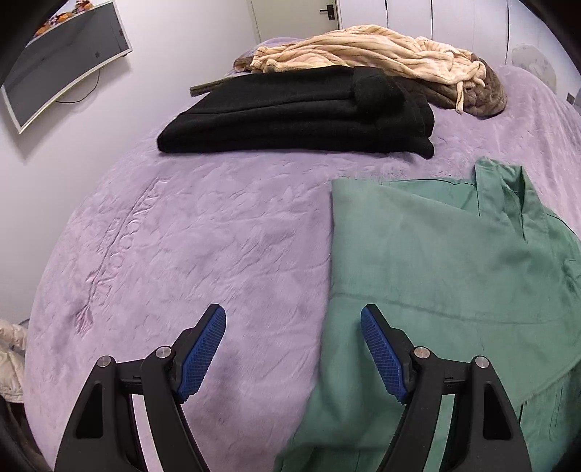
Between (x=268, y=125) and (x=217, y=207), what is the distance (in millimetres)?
131

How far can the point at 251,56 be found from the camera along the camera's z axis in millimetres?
510

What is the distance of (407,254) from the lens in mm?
162

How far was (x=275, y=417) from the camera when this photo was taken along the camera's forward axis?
4.96 inches

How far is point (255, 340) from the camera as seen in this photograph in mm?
157

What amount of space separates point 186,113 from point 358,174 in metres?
0.33

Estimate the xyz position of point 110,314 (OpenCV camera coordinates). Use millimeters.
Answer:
(-200, 74, 179)

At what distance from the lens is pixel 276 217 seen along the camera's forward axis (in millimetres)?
215

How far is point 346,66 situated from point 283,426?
560 mm

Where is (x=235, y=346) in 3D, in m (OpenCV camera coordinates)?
(-0.043, 0.076, 0.156)

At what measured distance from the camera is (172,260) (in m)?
0.20

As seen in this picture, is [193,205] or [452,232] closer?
[452,232]

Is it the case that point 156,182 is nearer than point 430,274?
No

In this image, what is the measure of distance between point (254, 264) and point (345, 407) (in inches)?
5.24

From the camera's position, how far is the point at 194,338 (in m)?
0.08

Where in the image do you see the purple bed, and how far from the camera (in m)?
(218, 236), 0.211 m

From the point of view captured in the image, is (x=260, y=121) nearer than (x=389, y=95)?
No

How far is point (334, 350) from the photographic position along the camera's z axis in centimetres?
13.2
